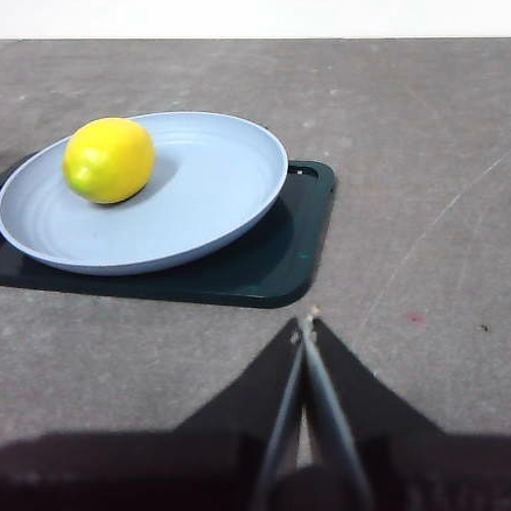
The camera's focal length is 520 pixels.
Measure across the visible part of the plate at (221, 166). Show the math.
Physical size ≈ 19.1 cm
Edge pixels: (5, 236), (285, 151)
Apparent size = √((285 − 5)² + (236 − 151)²) = 293 px
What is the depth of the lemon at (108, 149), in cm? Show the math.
Physical size ≈ 6.2 cm
Edge pixels: (108, 118), (108, 202)
Apparent size = 202 − 118 = 84 px
Distance from the camera = focal length × physical size ÷ apparent size = 520 × 6.2 ÷ 84 = 38.4 cm
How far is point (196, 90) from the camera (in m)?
0.591
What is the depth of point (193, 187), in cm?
40.0
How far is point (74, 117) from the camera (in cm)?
54.4
